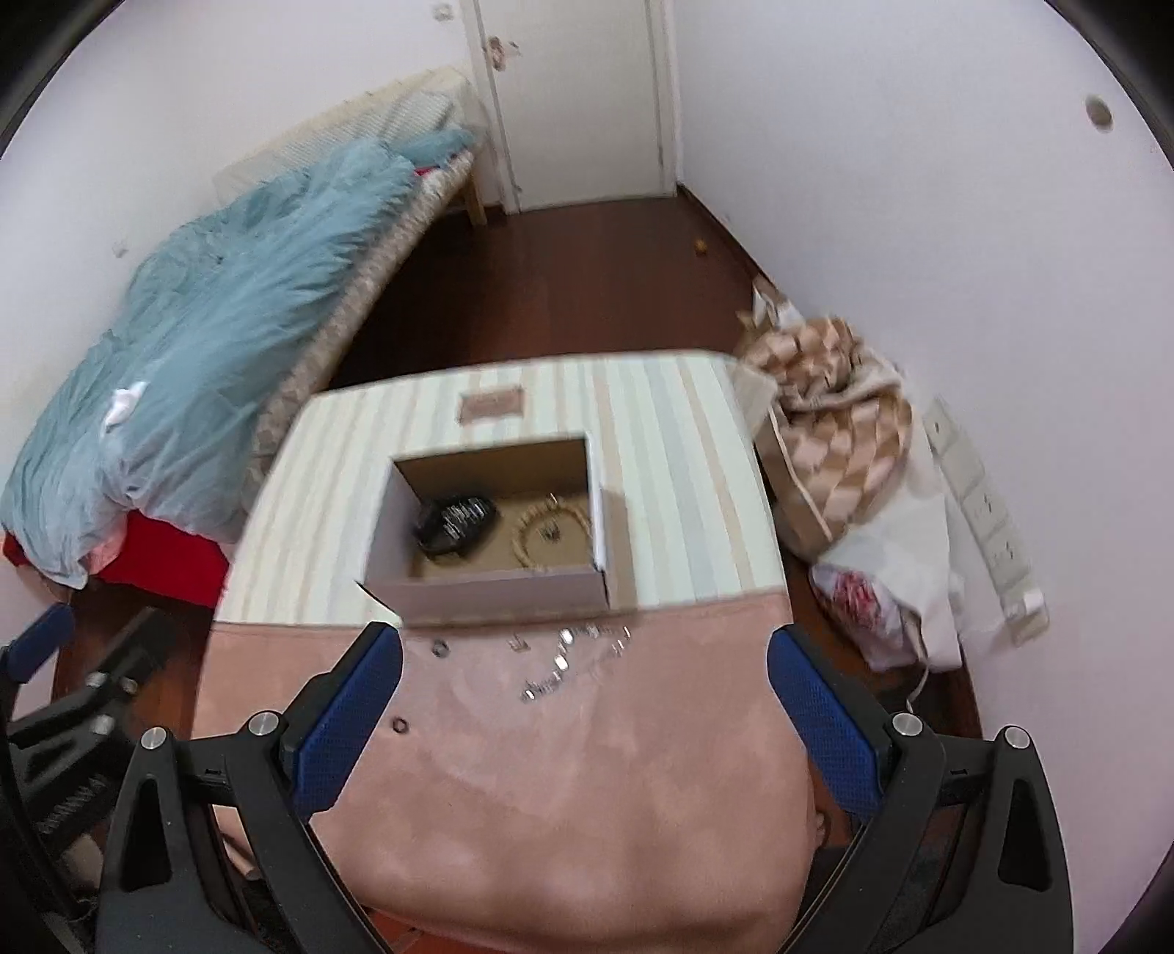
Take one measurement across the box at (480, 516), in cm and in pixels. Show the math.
Real size ≈ 14.2 cm
Opposite edges: (476, 448), (487, 621)
Apparent size = √((487 − 476)² + (621 − 448)²) = 173 px
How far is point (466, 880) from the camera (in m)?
0.23
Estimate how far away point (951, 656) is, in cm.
50.2
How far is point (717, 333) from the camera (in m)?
1.26
